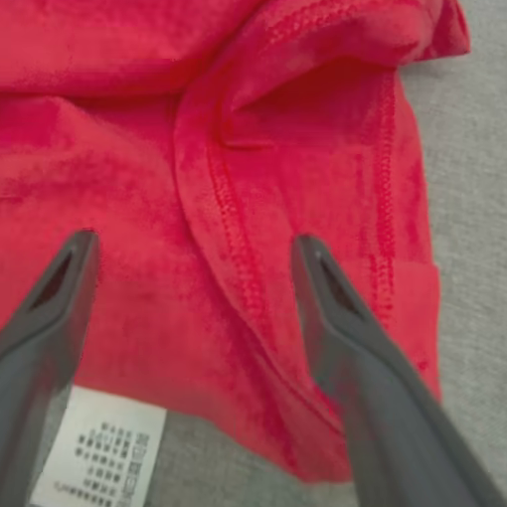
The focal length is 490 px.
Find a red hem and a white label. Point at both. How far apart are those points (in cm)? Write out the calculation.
Red hem: pixel (240, 246), depth ≈ 13.5 cm
White label: pixel (102, 459), depth ≈ 11.7 cm
Offset across the image ≈ 6.2 cm
Depth offset = 13.5 - 11.7 = 1.8 cm
Straight-line distance = √(offset across the image² + depth offset²) = √(6.2² + 1.8²) = 6.5 cm
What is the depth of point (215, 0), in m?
0.134
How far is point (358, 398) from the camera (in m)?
0.073
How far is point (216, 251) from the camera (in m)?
0.134
